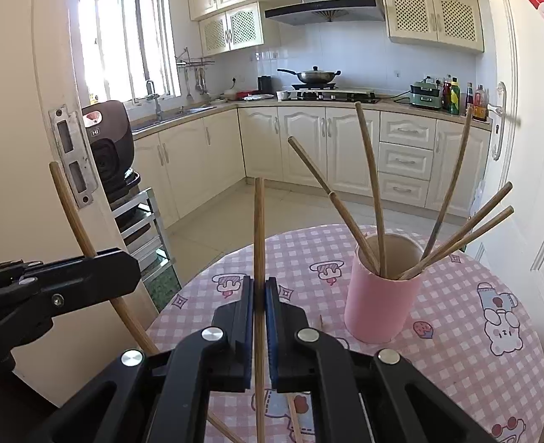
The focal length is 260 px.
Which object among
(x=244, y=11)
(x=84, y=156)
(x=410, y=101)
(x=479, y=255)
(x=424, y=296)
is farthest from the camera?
(x=244, y=11)

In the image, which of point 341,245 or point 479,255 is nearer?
point 341,245

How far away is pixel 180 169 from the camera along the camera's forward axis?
1.728 meters

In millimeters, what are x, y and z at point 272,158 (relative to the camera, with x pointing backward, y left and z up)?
(-2194, -4, 536)

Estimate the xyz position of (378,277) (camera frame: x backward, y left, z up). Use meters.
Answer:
(-0.219, -0.098, -0.051)

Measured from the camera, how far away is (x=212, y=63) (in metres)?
2.356

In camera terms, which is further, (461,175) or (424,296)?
(461,175)

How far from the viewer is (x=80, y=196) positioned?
0.279 meters

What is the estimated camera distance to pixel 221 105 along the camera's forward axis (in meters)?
2.124

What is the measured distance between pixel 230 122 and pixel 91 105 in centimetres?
157.5

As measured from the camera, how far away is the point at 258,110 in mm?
2004

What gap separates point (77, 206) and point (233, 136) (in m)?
1.988

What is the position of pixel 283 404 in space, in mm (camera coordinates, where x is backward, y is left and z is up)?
(-216, -14, -186)

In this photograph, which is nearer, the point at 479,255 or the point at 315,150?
the point at 479,255

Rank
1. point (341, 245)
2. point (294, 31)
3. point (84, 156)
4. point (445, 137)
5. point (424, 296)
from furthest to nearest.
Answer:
point (294, 31) → point (445, 137) → point (341, 245) → point (424, 296) → point (84, 156)

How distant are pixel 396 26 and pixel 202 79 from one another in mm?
1913

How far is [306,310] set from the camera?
326 millimetres

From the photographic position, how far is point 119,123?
674 mm

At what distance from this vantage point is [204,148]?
1.878 meters

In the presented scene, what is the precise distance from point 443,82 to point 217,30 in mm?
2116

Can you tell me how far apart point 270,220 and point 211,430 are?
1683 millimetres

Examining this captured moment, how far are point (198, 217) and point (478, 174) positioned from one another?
2111 millimetres

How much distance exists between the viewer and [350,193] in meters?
1.979
